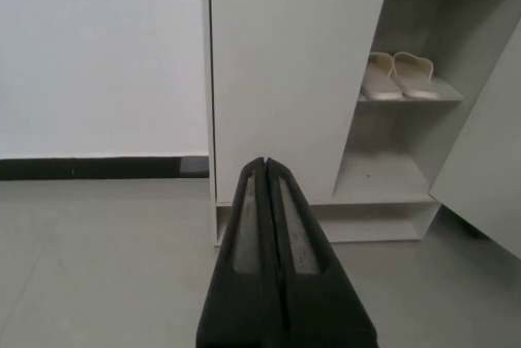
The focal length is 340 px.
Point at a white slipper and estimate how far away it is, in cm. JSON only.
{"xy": [415, 67], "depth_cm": 58.2}
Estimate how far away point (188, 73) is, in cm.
67.0
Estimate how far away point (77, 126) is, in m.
0.731
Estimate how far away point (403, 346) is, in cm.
54.7
